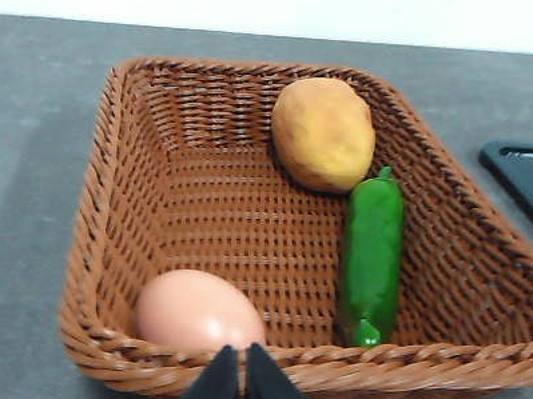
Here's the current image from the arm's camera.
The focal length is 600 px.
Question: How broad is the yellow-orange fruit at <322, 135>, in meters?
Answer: 0.065m

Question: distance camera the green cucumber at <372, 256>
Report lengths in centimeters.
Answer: 29.6cm

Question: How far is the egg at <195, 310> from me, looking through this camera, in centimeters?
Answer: 23.5cm

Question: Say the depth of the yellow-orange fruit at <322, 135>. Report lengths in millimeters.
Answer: 364mm

